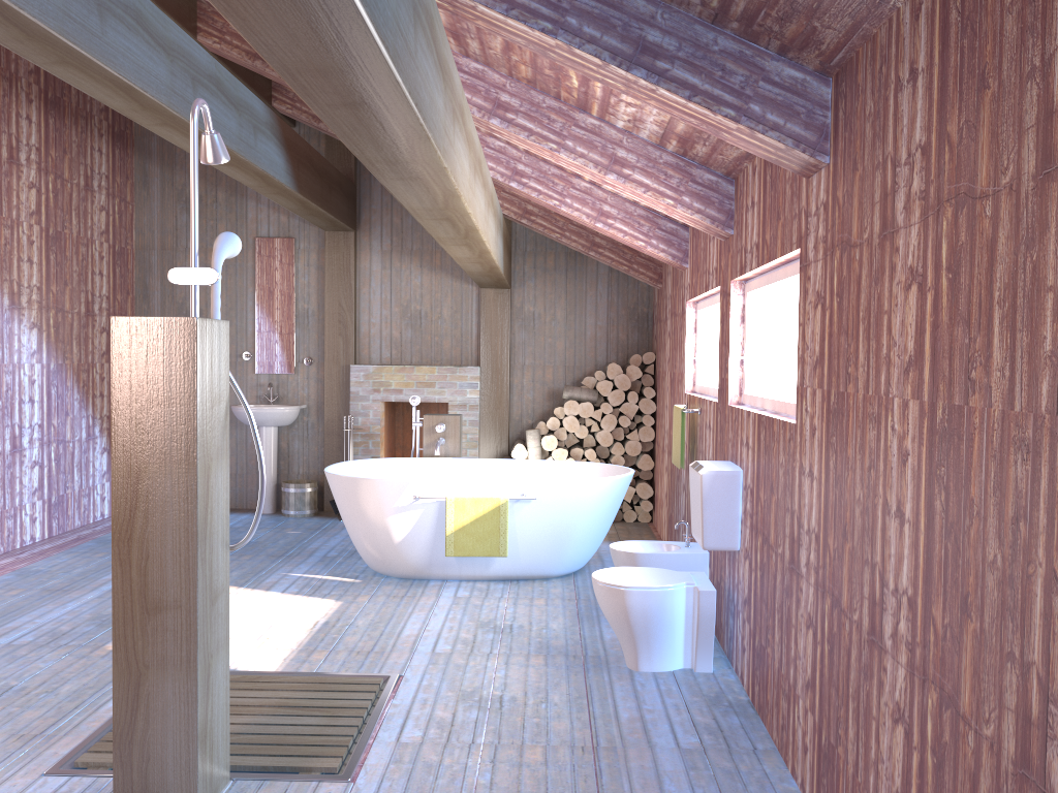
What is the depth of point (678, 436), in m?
5.443
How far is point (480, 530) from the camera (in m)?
5.373
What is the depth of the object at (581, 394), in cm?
770.6
